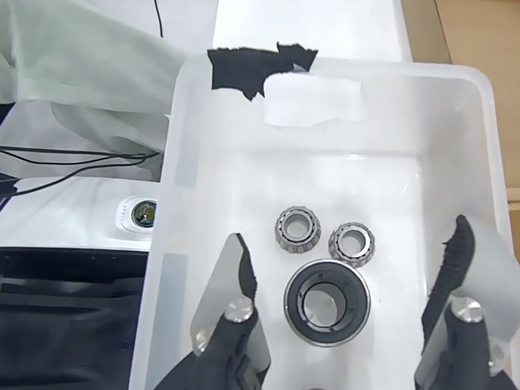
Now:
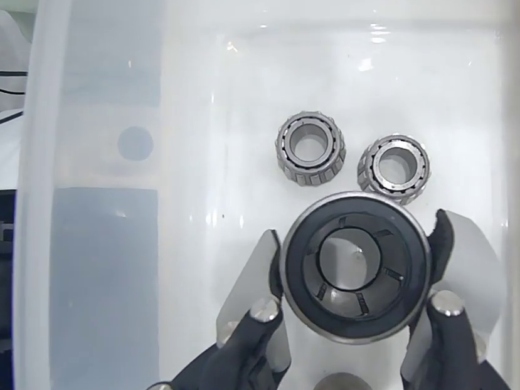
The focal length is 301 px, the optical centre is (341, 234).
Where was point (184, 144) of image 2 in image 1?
[210, 223]
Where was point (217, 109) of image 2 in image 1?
[235, 201]
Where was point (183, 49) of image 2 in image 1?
[214, 161]
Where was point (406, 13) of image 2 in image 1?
[360, 147]
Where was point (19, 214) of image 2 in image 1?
[147, 266]
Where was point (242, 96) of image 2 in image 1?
[252, 194]
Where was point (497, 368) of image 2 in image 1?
hidden
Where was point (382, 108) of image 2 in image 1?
[345, 204]
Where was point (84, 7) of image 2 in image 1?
[183, 157]
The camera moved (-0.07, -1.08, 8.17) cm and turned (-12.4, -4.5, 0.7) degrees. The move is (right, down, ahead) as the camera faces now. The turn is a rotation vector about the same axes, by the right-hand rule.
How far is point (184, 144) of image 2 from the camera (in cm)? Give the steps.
In image 1: (210, 223)
Lens distortion: small
Without the rotation = (210, 223) rotated by (12.4, 4.5, -0.7) degrees = (233, 159)
Shift in x = 233 − 184 = 49 px
Pixels from centre = 233 − 341 = -108 px
Depth = (focal length × move right − pixels from centre × move ahead) / shift = (301 × (-0.07) − (-108) × 8.17) / 49 = (-21.07 − (-882.36)) / 49 = 861.29 / 49 = 17.6 cm
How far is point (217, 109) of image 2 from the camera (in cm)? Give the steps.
In image 1: (235, 201)
Lens distortion: small
Without the rotation = (235, 201) rotated by (12.4, 4.5, -0.7) degrees = (256, 135)
Shift in x = 256 − 217 = 39 px
Pixels from centre = 256 − 341 = -85 px
Depth = (focal length × move right − pixels from centre × move ahead) / shift = (301 × (-0.07) − (-85) × 8.17) / 39 = (-21.07 − (-694.45)) / 39 = 673.38 / 39 = 17.3 cm
